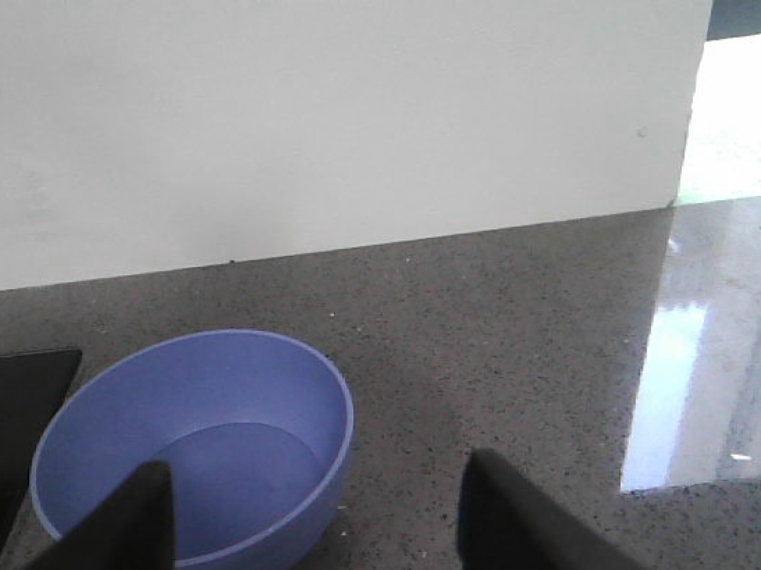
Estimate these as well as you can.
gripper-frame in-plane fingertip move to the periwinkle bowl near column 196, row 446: left: 7 centimeters; down: 14 centimeters
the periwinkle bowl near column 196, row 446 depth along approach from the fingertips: 24 centimeters
